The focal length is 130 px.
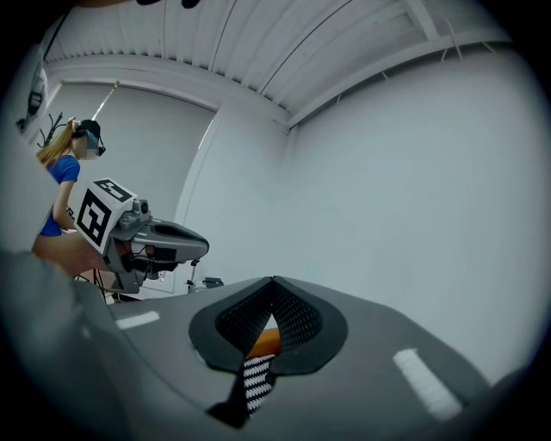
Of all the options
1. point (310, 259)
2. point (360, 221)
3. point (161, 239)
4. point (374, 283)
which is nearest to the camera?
point (161, 239)

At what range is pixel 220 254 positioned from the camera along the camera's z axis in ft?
4.334

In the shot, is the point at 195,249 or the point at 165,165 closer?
the point at 195,249

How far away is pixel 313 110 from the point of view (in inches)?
49.97

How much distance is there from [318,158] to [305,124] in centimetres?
75.9

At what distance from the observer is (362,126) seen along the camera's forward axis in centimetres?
80.9

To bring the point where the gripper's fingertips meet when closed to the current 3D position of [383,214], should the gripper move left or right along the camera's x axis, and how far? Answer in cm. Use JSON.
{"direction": "right", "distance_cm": 61.8}

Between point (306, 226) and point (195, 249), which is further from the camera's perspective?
point (306, 226)

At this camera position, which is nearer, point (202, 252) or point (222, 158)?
point (202, 252)

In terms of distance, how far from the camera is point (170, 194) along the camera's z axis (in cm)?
115.2

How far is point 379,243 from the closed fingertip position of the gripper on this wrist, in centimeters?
76.9

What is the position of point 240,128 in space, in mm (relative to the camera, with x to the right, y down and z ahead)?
(-428, -1074, 1349)

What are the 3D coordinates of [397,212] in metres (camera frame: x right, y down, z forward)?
(0.654, -0.033, 0.554)

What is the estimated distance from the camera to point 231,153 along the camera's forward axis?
1.323 meters

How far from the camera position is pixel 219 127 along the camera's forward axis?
123.1 cm

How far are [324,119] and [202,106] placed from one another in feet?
4.963

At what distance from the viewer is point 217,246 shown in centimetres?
130.3

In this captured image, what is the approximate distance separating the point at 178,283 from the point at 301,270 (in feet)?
4.118

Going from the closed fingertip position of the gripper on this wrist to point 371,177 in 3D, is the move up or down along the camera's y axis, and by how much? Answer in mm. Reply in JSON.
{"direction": "up", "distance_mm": 323}

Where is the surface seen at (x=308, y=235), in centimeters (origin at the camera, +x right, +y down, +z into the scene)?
(26.9, 14.3, 106.2)

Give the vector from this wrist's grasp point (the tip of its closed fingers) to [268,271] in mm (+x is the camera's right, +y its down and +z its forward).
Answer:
(-85, 543, 1284)

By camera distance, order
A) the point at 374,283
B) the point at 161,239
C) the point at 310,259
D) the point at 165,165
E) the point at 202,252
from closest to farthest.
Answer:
the point at 161,239
the point at 202,252
the point at 374,283
the point at 310,259
the point at 165,165

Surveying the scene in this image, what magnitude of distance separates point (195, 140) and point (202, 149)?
246mm

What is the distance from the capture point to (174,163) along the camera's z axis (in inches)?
45.33

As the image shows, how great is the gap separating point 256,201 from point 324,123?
1.176m

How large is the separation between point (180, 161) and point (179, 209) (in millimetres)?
558

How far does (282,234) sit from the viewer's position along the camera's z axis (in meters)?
1.338
